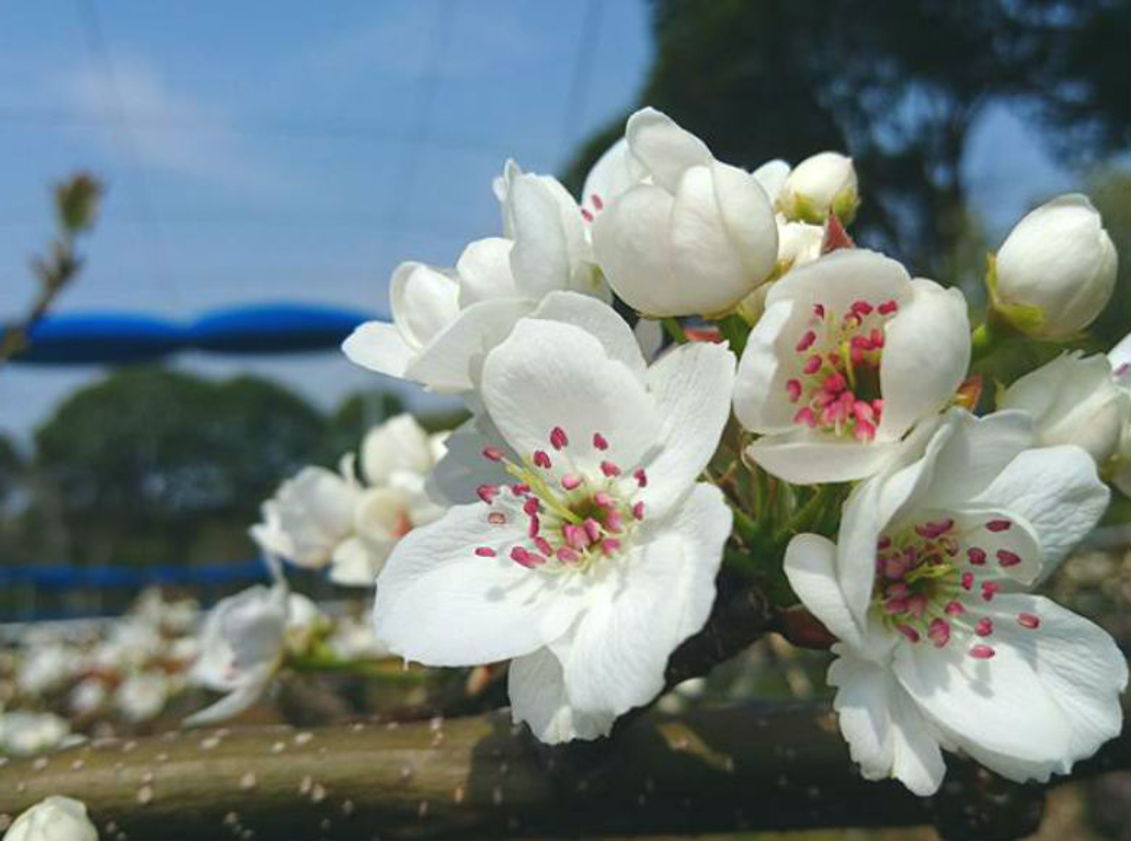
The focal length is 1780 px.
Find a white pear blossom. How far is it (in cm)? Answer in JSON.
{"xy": [574, 525], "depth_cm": 17.5}
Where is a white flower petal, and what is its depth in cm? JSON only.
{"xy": [647, 606], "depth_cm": 15.6}
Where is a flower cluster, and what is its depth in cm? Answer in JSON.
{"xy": [737, 457], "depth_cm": 17.8}
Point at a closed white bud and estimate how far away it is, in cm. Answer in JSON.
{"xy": [685, 226], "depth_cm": 16.5}
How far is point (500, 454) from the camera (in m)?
0.179
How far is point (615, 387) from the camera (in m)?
0.170
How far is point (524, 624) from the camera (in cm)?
16.3
